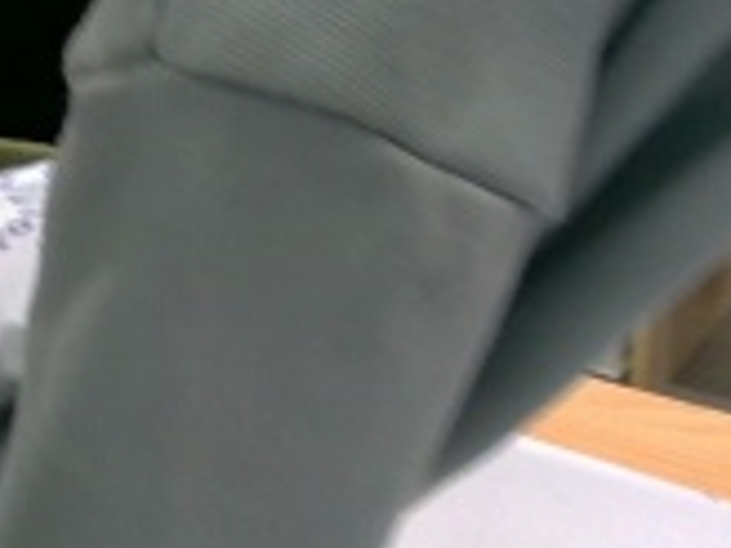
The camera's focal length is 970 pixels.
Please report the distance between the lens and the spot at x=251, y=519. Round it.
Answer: Approx. 12 cm
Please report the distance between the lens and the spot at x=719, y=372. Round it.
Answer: Approx. 161 cm
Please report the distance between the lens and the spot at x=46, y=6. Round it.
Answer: Approx. 134 cm
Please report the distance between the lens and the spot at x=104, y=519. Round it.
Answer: Approx. 12 cm
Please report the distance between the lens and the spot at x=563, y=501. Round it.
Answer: Approx. 36 cm
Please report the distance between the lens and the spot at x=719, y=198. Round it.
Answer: Approx. 14 cm
